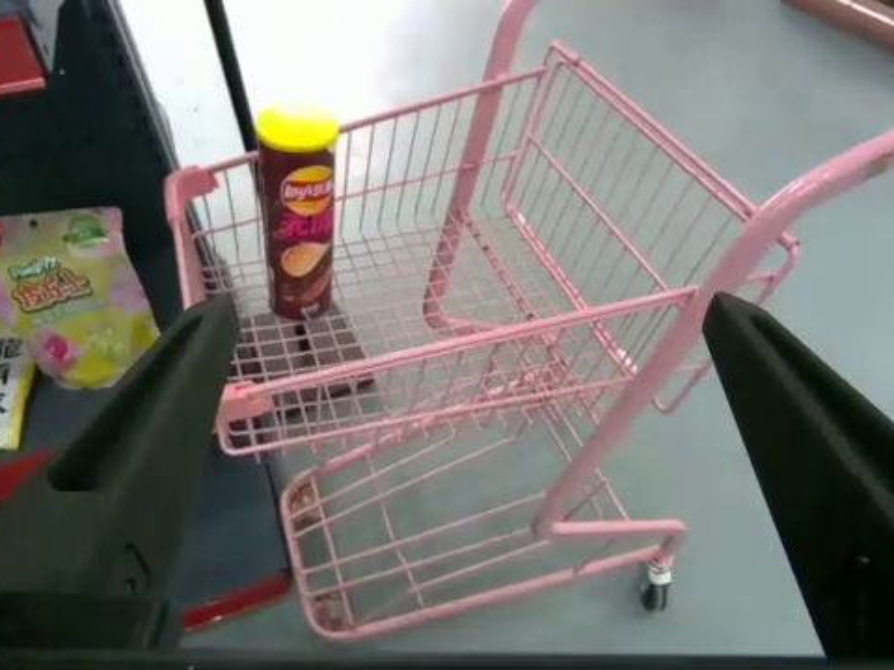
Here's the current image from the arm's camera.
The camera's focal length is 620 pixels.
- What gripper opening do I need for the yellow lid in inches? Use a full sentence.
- The breadth of the yellow lid is about 2.6 inches.
